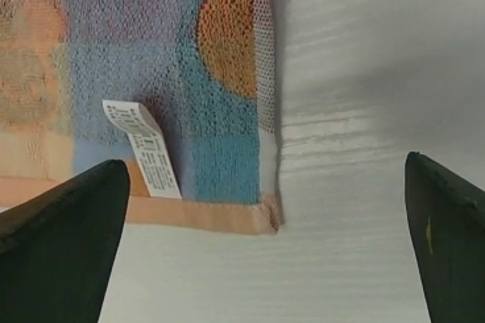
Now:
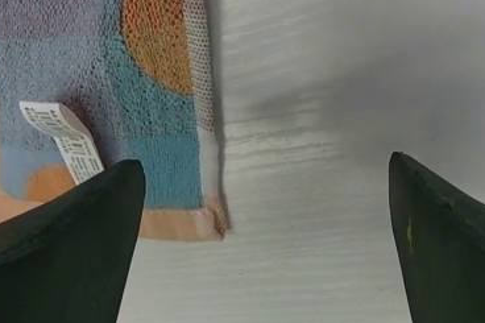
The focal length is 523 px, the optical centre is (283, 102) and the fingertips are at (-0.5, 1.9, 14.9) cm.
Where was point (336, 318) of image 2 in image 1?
[381, 311]
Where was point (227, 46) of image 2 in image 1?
[290, 56]
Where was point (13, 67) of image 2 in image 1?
[92, 69]
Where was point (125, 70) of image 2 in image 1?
[197, 74]
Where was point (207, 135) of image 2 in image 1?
[267, 136]
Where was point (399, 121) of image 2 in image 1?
[447, 128]
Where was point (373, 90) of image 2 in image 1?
[423, 99]
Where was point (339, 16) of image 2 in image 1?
[394, 31]
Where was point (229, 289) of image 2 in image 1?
[280, 281]
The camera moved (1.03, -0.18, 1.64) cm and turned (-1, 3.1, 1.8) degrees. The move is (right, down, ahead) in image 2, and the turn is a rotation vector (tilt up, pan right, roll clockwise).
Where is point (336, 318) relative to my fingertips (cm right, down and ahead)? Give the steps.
Match in image 1: (381, 311)
Lens distortion: small
Without the rotation = (381, 311) rotated by (1, -3.1, -1.8) degrees = (358, 296)
Shift in x = 358 − 336 = 22 px
Pixels from centre = 358 − 283 = 75 px
Depth = (focal length × move right − pixels from centre × move ahead) ÷ shift = (523 × 1.03 − 75 × 1.64) ÷ 22 = (538.69 − 123) ÷ 22 = 415.69 ÷ 22 = 18.9 cm
Right of the camera = (x − centre x) × depth ÷ focal length = (336 − 283) × 18.9 ÷ 523 = 1.9 cm
Down from the camera = (y − centre y) × depth ÷ focal length = (318 − 102) × 18.9 ÷ 523 = 7.8 cm
Offset = (right, down, depth) − fingertips = (1.9, 7.8, 18.9) − (-0.5, 1.9, 14.9) = (2.4, 5.9, 4.0) cm
If I closed now, would that point be between the fingertips? no
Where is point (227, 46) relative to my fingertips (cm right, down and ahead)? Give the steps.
Match in image 1: (290, 56)
Lens distortion: small
Without the rotation = (290, 56) rotated by (1, -3.1, -1.8) degrees = (260, 47)
Shift in x = 260 − 227 = 33 px
Pixels from centre = 260 − 283 = -23 px
Depth = (focal length × move right − pixels from centre × move ahead) ÷ shift = (523 × 1.03 − (-23) × 1.64) ÷ 33 = (538.69 − (-37.72)) ÷ 33 = 576.41 ÷ 33 = 17.5 cm
Right of the camera = (x − centre x) × depth ÷ focal length = (227 − 283) × 17.5 ÷ 523 = -1.9 cm
Down from the camera = (y − centre y) × depth ÷ focal length = (46 − 102) × 17.5 ÷ 523 = -1.9 cm
Offset = (right, down, depth) − fingertips = (-1.9, -1.9, 17.5) − (-0.5, 1.9, 14.9) = (-1.4, -3.8, 2.6) cm
If I closed now, would that point be between the fingertips? no
